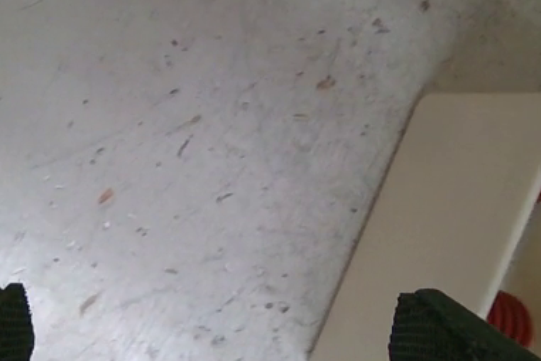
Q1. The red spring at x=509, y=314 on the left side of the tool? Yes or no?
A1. no

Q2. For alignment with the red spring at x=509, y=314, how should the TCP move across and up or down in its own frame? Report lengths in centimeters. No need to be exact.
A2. Move the gripper 12 centimeters to the right and 10 centimeters down.

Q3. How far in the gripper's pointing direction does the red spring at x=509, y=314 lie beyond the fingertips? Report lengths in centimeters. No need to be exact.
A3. Still 10 centimeters.

